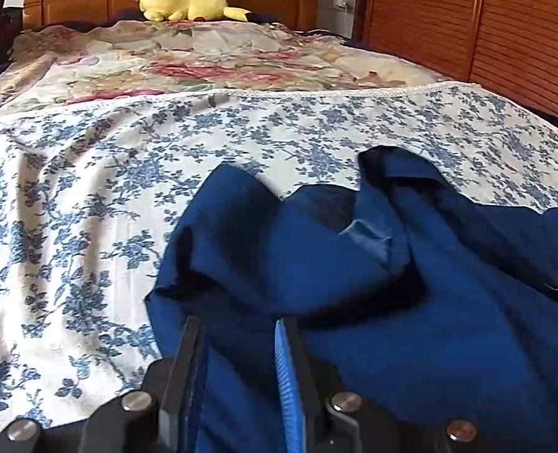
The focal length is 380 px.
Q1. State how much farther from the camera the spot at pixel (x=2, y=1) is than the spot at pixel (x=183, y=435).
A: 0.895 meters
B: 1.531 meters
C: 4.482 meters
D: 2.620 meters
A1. A: 0.895 meters

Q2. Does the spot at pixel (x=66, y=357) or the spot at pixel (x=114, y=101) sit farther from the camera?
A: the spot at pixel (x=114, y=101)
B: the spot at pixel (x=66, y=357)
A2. A: the spot at pixel (x=114, y=101)

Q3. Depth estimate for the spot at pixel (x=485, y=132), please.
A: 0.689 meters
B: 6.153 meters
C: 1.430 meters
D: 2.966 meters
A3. A: 0.689 meters

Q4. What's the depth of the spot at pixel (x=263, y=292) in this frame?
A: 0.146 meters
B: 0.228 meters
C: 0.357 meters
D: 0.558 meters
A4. B: 0.228 meters

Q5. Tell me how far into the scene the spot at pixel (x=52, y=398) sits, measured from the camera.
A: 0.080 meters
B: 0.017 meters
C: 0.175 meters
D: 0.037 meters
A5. C: 0.175 meters

